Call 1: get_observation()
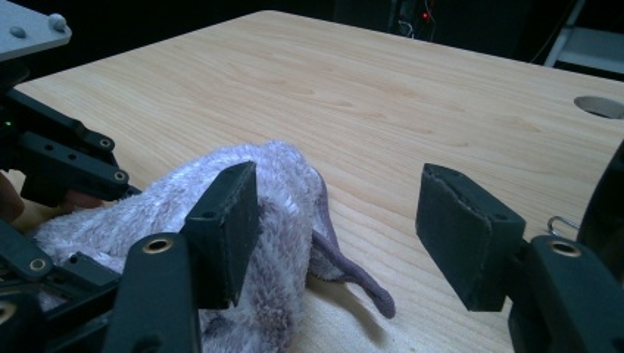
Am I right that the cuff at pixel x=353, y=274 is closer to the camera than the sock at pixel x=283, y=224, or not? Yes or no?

no

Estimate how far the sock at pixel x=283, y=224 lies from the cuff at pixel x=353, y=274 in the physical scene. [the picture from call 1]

6.4 cm

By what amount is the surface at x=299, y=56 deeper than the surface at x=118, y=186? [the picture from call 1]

26.4 cm

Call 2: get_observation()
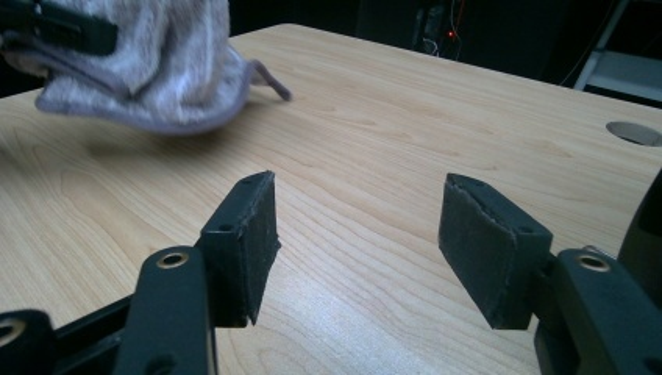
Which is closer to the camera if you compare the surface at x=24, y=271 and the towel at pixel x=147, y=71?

the surface at x=24, y=271

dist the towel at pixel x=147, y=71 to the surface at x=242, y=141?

9.4 cm

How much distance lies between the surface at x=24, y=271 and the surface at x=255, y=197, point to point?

19.2 cm

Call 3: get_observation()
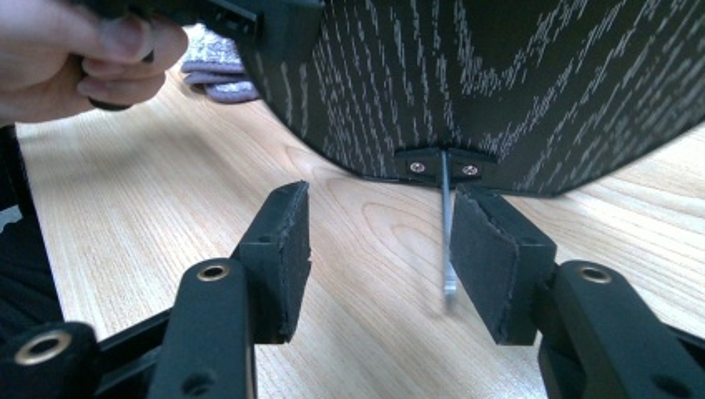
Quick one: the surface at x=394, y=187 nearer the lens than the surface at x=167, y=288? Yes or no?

no

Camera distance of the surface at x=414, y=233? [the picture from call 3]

17.2 cm

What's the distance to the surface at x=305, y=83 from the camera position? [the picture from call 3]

15.4 cm

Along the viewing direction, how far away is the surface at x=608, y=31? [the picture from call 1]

130.8 cm

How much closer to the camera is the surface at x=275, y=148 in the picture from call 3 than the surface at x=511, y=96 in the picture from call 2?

15.9 cm

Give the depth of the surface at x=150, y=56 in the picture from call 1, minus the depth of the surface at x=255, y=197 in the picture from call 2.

35.0 cm

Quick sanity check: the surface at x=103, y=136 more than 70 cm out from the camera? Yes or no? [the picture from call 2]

no

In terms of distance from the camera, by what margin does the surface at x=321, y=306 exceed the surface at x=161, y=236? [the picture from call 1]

9.7 cm

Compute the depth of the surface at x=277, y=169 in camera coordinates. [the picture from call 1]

15.5 cm

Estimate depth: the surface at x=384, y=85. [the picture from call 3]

14.8 cm

